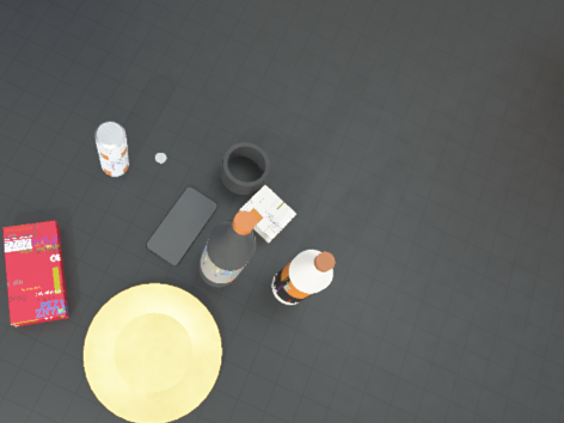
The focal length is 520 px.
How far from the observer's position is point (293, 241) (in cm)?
103.5

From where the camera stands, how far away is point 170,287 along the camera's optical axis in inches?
36.71

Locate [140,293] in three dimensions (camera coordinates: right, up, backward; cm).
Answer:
(-25.9, -14.9, -91.8)

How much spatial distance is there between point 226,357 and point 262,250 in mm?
217

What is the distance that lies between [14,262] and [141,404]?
333 mm

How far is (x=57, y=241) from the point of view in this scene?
889mm

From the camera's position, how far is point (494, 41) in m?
1.32

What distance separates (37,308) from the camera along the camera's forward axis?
0.84m

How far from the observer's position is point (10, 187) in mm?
933

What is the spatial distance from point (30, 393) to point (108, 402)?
0.441 feet

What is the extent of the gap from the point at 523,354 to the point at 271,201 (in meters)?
0.58

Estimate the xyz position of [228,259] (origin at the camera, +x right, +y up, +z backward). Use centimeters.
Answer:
(-8.3, -7.4, -78.7)

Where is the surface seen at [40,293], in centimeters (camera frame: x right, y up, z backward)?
(-42.0, -14.2, -85.3)

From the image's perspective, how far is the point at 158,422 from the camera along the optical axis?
855 millimetres

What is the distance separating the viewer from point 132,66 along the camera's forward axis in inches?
42.28

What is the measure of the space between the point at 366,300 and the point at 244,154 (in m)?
0.38

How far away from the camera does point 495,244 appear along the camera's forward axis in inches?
44.93
